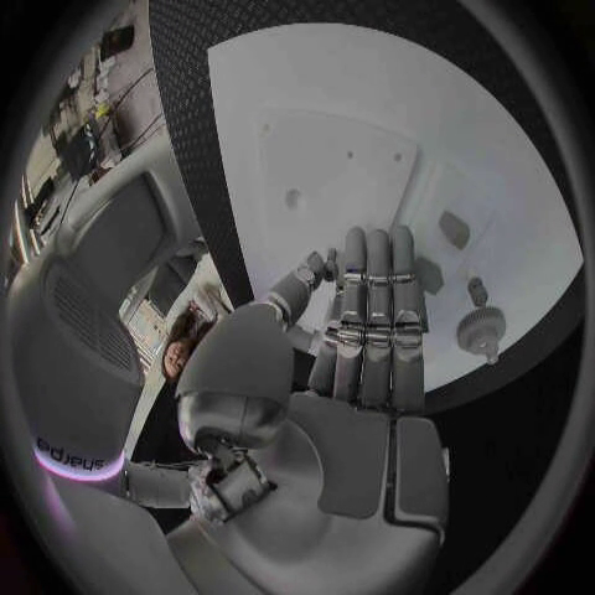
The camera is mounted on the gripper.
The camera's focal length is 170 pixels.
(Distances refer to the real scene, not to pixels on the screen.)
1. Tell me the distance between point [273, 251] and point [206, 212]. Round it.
About 12 centimeters
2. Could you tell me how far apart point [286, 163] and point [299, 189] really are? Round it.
About 2 centimeters
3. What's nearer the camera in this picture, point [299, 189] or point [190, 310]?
Point [299, 189]
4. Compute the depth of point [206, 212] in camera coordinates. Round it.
About 20 centimeters
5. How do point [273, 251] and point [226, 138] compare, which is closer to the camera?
Point [226, 138]
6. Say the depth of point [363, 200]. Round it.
About 10 centimeters
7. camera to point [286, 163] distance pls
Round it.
About 11 centimeters
